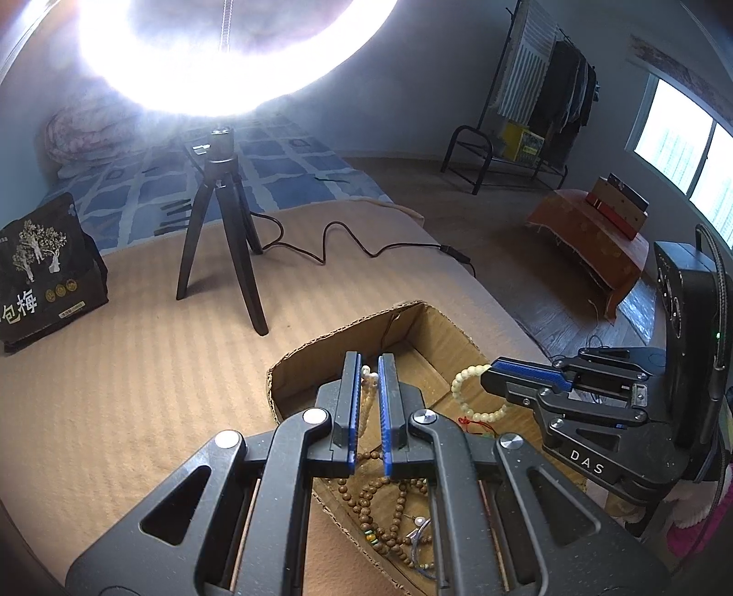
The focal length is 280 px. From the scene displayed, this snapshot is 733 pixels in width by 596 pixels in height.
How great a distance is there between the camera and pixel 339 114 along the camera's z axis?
137.3cm

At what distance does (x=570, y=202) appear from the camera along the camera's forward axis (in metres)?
1.147

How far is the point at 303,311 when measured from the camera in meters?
0.310

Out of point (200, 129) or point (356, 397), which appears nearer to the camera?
point (356, 397)

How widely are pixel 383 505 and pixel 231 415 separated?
14.9 centimetres

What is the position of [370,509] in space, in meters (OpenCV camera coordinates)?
(0.002, 0.170, 0.170)

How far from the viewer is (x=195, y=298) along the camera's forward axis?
11.33 inches

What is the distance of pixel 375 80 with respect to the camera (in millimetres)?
1294

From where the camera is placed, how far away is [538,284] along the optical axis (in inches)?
41.30

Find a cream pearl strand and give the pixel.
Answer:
[366, 394]

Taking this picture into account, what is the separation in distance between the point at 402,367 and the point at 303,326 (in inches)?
4.43

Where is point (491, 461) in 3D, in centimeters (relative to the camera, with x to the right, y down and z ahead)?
(3.4, 4.6, 6.1)

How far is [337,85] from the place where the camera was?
1231 mm

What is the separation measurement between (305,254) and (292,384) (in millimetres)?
205

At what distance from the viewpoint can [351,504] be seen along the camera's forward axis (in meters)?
0.166

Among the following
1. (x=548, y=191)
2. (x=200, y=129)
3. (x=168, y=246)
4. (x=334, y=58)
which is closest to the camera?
(x=334, y=58)

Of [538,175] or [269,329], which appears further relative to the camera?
[538,175]

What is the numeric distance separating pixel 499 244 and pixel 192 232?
4.123 feet
